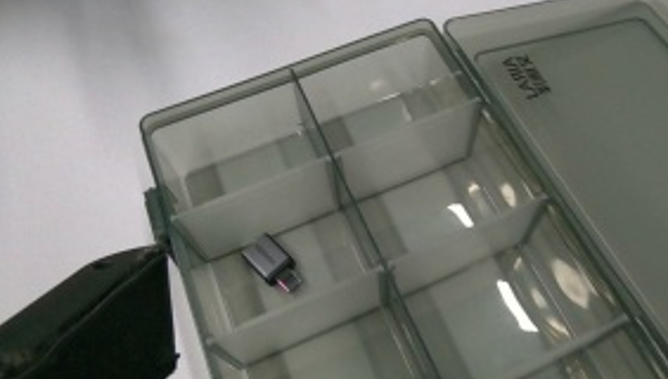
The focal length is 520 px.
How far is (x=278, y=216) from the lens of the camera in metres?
0.21

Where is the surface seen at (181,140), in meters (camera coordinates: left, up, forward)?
(0.064, 0.020, 0.224)

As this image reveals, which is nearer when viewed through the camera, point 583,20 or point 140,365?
point 140,365

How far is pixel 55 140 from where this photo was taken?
26.7 cm

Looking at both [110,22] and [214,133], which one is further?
[110,22]

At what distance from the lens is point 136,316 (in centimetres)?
7.8

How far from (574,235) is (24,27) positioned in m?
0.31

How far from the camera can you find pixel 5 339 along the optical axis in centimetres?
6.3

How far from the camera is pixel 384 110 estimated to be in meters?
0.26

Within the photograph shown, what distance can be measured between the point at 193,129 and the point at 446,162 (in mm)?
111

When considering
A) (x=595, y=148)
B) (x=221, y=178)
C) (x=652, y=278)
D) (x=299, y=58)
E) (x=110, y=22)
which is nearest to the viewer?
(x=652, y=278)

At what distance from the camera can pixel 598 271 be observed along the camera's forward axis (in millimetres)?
173

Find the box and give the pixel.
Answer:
(415, 294)

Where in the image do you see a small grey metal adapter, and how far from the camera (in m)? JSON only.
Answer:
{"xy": [273, 264], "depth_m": 0.213}

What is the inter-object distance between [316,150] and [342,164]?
42 millimetres

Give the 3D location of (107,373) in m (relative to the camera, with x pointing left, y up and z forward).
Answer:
(0.031, -0.025, 0.071)

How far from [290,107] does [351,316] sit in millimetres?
97

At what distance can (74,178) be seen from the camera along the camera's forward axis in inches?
10.02

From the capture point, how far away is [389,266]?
172mm
